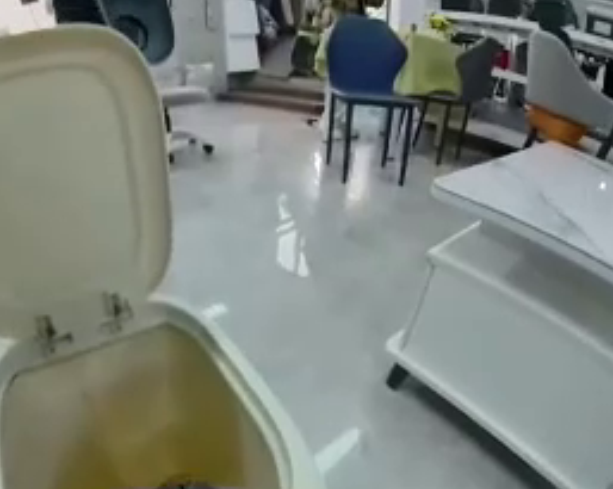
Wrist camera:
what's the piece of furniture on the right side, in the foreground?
It's a low table with a marble-look top.
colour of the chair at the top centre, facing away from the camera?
Dark blue
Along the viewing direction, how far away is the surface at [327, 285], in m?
roughly 1.11 m
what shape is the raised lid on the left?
It's a rectangle with rounded corners.
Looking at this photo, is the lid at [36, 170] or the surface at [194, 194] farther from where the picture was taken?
the surface at [194, 194]
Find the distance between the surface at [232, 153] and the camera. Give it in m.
roughly 2.34 m
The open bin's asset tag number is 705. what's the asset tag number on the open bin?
705
